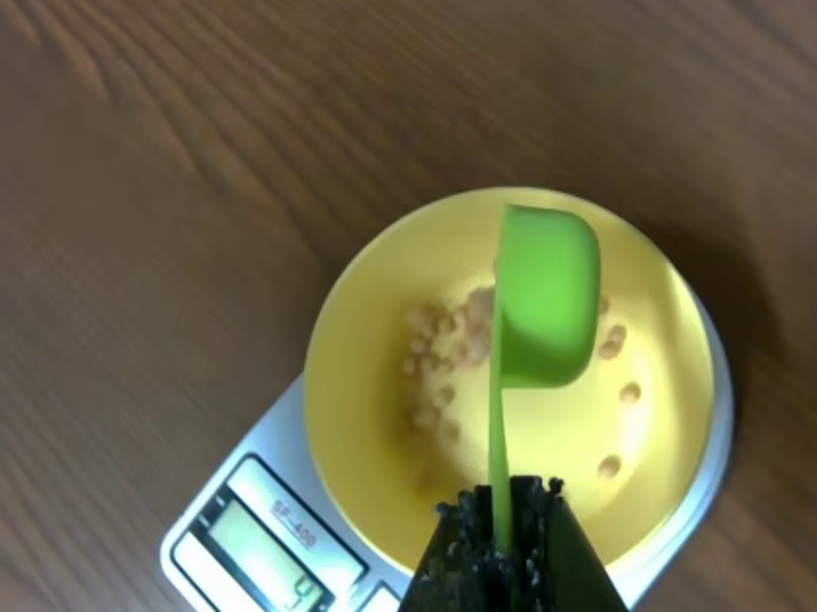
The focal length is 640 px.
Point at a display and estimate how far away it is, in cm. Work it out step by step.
Pixel: (248, 544)
Opposite edges: (218, 516), (309, 610)
Size in pixels = √((309 − 218)² + (610 − 516)²) = 131 px
Actual size ≈ 5.2 cm
Depth = focal length × actual size ÷ size in pixels = 640 × 5.2 ÷ 131 = 25.4 cm
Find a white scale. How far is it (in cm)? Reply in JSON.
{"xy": [291, 587], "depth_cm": 24.0}
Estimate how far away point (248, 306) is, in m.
0.292
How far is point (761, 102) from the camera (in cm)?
28.6
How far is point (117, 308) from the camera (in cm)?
30.0
